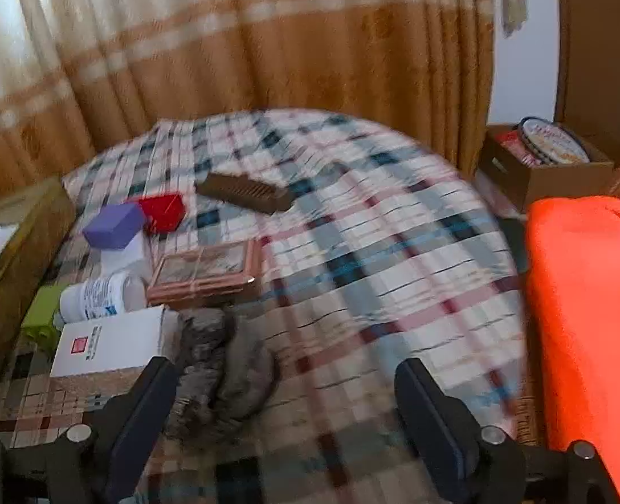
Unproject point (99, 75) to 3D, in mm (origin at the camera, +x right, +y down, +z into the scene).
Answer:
(-387, -340, 511)

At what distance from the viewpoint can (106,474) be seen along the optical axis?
0.055 m

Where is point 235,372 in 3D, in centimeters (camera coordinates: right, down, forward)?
(-3.1, 5.0, 13.9)

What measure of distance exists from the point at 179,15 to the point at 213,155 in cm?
34.6

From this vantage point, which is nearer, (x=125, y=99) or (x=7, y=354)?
(x=7, y=354)

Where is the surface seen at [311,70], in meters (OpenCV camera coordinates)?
(0.009, -0.389, 0.684)

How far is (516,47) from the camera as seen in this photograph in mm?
806

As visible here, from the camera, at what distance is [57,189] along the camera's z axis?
296mm

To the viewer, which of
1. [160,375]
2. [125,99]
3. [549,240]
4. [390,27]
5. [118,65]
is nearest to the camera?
[160,375]

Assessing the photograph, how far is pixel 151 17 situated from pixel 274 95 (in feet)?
0.944

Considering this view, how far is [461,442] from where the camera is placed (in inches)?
2.72

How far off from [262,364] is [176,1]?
61.7 cm

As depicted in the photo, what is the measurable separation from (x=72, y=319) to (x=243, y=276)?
0.390ft

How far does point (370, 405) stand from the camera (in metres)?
0.139

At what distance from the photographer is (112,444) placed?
6.2 cm

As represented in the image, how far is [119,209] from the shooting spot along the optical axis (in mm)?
244

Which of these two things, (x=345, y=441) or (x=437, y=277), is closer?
(x=345, y=441)

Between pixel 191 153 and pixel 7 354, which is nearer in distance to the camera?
pixel 7 354

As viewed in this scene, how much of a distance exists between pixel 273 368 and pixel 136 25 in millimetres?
624

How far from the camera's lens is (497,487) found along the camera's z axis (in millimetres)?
53

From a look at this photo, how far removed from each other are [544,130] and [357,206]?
96.9 cm

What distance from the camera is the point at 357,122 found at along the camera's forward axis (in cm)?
36.8

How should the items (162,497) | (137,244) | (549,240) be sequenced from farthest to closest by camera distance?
(549,240)
(137,244)
(162,497)
